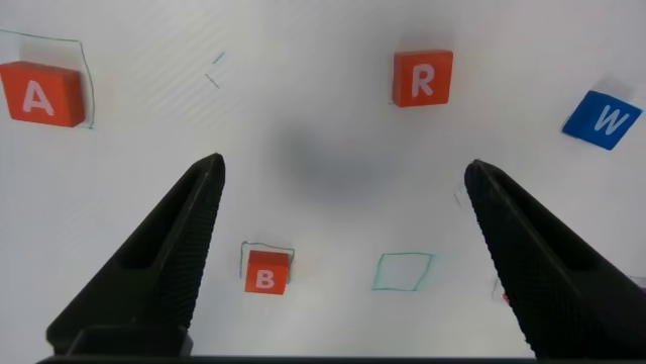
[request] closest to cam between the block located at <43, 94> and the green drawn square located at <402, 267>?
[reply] The block.
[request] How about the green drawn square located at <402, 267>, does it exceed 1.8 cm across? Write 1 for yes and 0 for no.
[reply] 1
